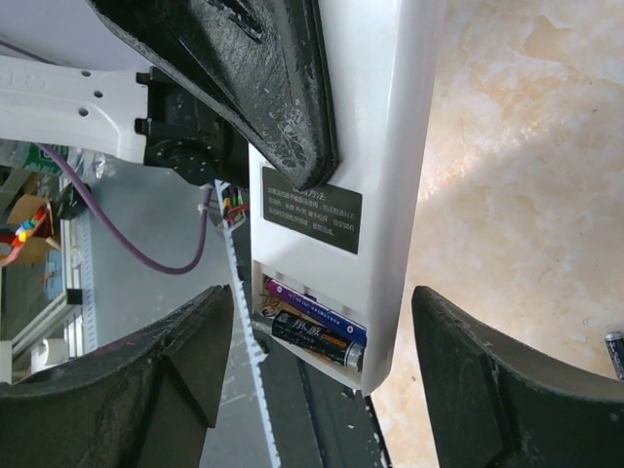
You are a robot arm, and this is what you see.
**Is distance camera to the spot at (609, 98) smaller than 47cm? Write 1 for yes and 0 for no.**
1

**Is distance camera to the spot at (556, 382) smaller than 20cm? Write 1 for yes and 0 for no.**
1

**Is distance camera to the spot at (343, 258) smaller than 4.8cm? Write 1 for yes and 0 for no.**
0

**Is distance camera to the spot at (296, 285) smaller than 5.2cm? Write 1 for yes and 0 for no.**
0

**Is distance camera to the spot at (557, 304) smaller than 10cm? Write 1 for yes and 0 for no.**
0

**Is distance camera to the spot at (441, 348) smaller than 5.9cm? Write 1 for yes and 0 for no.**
0

